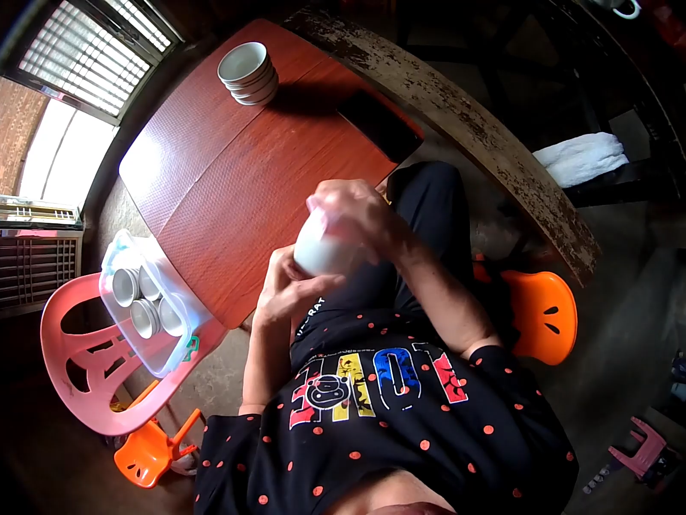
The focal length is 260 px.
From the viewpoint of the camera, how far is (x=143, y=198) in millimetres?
523

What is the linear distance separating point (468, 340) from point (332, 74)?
56.9cm

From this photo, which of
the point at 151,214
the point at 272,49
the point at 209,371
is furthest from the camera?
the point at 209,371

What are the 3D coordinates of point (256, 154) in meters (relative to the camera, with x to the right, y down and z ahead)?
(-0.181, -0.213, 0.496)

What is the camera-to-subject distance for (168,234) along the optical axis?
1.714 ft

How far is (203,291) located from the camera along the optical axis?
51.8 cm

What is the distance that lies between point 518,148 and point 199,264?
0.782 metres

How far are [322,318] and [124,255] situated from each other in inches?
21.88

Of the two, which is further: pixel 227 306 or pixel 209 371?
pixel 209 371

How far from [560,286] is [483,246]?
0.547m

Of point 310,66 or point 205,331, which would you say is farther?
point 205,331

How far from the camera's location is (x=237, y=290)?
51.1cm

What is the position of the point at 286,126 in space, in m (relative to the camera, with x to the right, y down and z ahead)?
(-0.119, -0.268, 0.487)

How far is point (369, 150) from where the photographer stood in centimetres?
48.1

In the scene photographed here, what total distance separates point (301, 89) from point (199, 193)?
0.317m

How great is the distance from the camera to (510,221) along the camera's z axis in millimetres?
996

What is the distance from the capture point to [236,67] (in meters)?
0.379

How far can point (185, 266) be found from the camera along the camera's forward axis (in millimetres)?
523

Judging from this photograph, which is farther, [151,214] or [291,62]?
[151,214]

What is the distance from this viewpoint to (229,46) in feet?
1.565

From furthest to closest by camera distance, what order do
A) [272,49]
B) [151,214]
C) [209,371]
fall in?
1. [209,371]
2. [151,214]
3. [272,49]

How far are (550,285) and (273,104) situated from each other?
81.9 centimetres

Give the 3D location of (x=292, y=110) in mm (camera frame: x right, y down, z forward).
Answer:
(-109, -306, 485)
